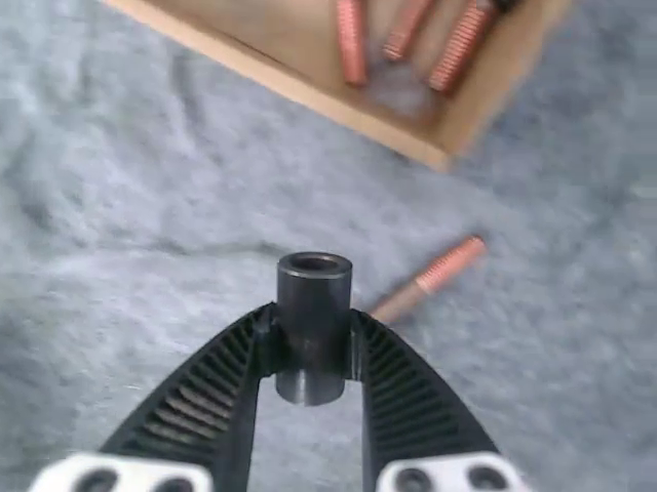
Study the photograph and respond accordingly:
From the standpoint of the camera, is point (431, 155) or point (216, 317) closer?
point (431, 155)

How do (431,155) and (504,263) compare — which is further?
(504,263)

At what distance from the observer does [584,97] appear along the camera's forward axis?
0.169 metres

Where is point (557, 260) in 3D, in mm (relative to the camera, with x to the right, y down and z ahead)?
(88, 6, 185)

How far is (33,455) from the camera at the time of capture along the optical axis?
0.743ft

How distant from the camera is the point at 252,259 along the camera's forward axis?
0.196 m

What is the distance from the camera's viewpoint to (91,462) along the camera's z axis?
0.234 feet

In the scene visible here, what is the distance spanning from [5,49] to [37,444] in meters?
0.183

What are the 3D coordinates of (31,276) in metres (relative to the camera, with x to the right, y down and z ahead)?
(-0.136, 0.013, 0.206)

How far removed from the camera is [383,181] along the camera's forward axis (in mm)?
183

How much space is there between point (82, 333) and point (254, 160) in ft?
0.370

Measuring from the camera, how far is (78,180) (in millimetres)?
196

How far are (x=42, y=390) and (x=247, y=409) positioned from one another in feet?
0.569

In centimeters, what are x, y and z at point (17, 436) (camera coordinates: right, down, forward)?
(-15.6, 9.3, 22.4)

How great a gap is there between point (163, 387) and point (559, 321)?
16.0 centimetres

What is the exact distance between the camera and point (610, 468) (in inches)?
8.18

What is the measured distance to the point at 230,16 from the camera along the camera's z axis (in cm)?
17.2

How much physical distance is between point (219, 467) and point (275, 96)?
0.139 m

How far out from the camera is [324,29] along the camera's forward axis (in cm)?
17.0

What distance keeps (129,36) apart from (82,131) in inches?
1.71

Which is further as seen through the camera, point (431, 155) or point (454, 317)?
point (454, 317)
